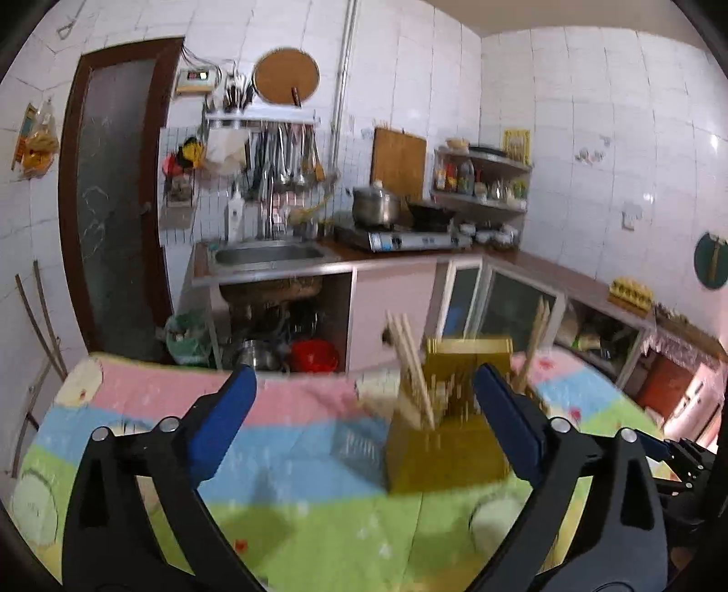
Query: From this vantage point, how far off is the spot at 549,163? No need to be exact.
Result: 1.55 meters
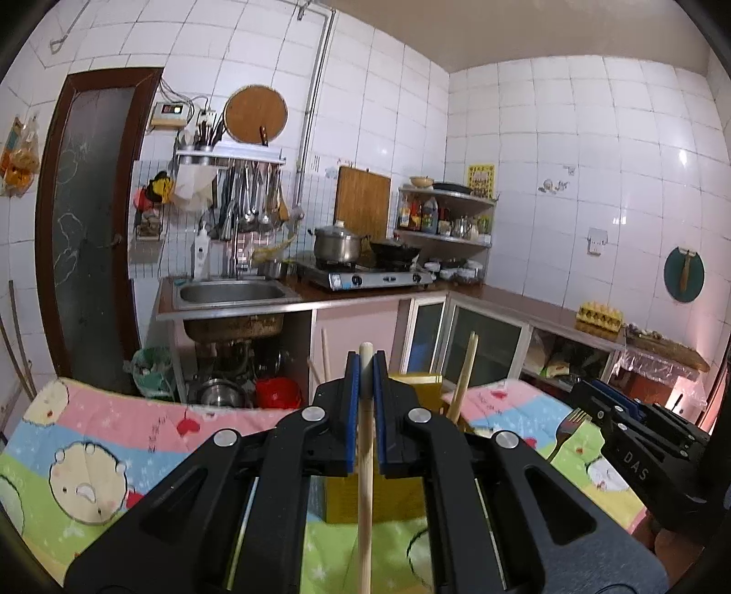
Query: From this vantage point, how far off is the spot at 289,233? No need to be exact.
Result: 1.53 meters
